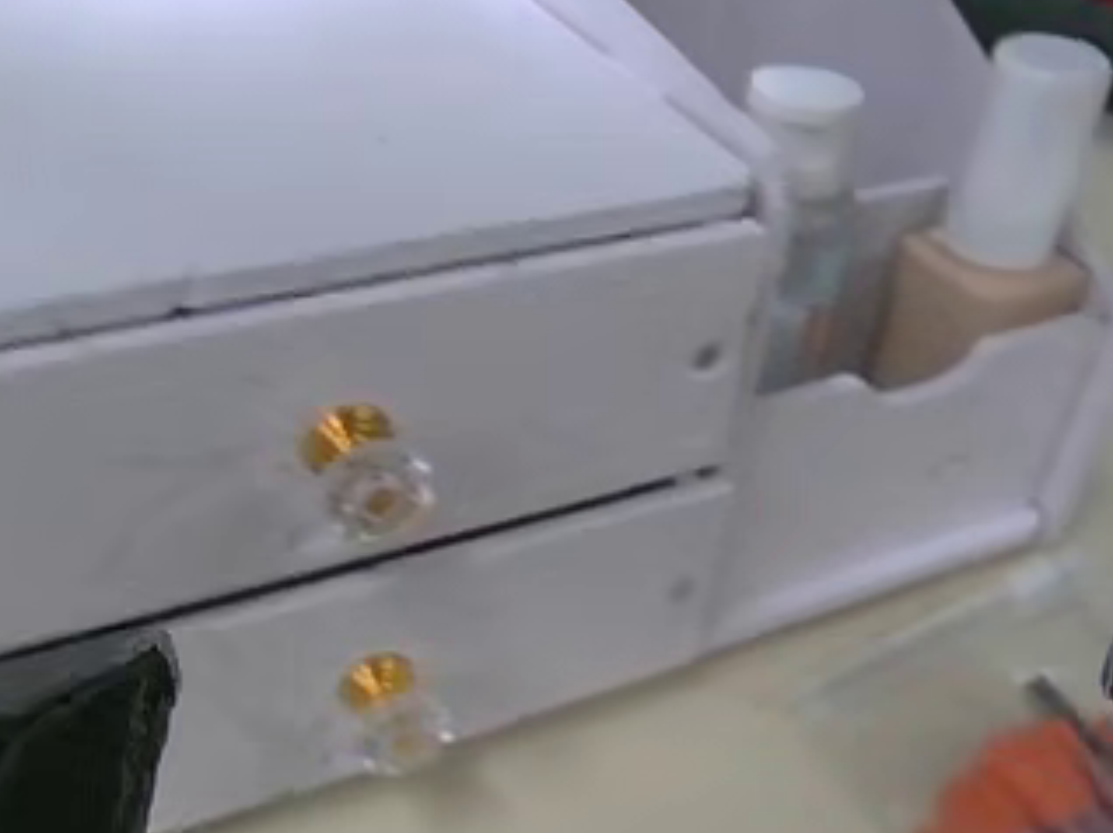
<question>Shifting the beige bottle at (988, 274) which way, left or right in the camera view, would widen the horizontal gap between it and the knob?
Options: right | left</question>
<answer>right</answer>
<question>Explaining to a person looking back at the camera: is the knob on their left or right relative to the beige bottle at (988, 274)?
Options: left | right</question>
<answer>right</answer>
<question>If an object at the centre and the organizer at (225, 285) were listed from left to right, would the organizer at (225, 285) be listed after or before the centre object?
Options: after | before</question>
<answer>before</answer>
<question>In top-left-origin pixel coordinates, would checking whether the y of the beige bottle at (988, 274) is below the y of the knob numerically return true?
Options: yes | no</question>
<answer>yes</answer>
